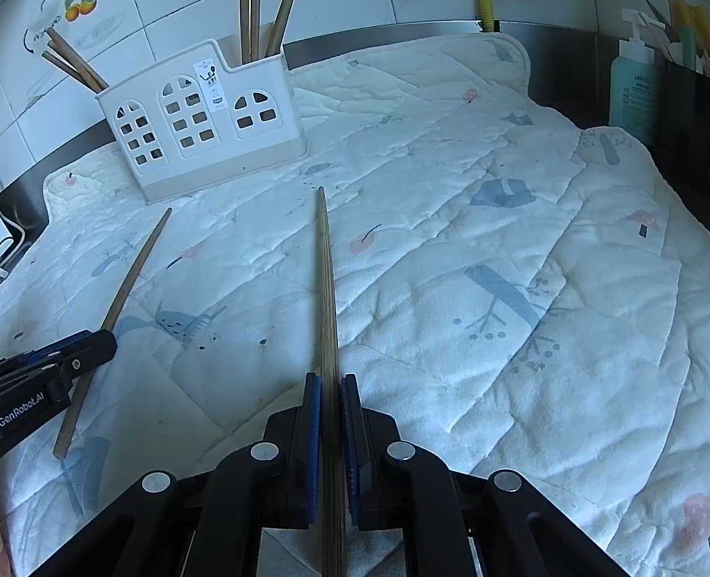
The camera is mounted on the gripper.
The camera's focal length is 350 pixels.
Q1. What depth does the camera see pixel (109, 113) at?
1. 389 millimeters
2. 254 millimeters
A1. 2. 254 millimeters

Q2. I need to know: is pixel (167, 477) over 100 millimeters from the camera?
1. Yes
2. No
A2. 2. No

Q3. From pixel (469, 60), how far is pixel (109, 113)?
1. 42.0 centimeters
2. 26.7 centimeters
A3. 1. 42.0 centimeters

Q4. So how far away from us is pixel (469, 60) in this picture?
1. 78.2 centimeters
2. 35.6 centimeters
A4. 2. 35.6 centimeters

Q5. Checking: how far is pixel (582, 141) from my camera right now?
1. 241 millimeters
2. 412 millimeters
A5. 1. 241 millimeters

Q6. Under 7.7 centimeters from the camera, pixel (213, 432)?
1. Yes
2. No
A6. 2. No

